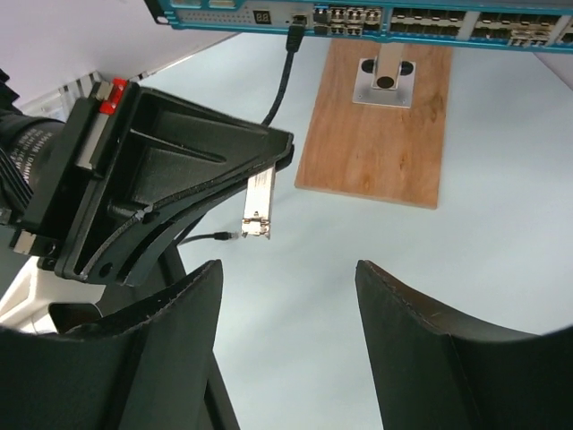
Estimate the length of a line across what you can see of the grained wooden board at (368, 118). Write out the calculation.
Real size ≈ 20.7 cm
Edges: (314, 112), (443, 128)
Size in the image = √((443 − 314)² + (128 − 112)²) = 130 px
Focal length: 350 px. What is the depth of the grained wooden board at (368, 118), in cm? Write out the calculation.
Distance from the camera = focal length × real size / size in the image = 350 × 20.7 / 130 = 55.7 cm
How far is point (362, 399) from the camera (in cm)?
45.8
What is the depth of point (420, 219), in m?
0.512
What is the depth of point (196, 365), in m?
0.106
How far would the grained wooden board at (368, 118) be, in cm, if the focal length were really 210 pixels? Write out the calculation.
Distance from the camera = focal length × real size / size in the image = 210 × 20.7 / 130 = 33.4 cm
